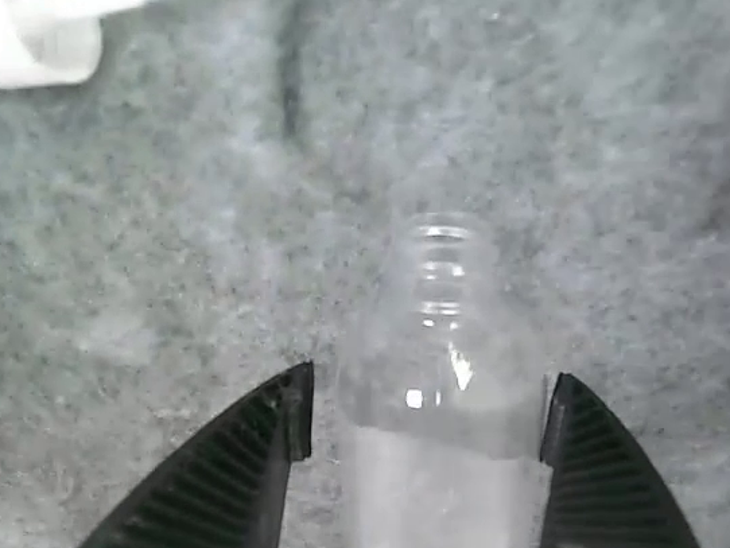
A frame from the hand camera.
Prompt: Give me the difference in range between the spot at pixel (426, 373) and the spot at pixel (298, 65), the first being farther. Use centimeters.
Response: 2.9 cm.

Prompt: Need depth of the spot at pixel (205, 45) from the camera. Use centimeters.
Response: 11.7 cm.

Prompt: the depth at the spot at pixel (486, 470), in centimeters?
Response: 15.8 cm.

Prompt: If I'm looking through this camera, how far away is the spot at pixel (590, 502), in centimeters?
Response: 9.2 cm.

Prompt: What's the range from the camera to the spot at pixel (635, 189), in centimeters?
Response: 12.5 cm.

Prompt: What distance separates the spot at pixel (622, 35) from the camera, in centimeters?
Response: 11.2 cm.

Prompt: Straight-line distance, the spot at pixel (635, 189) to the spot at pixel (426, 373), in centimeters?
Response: 6.1 cm.

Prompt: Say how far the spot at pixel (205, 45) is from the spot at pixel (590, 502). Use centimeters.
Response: 10.4 cm.

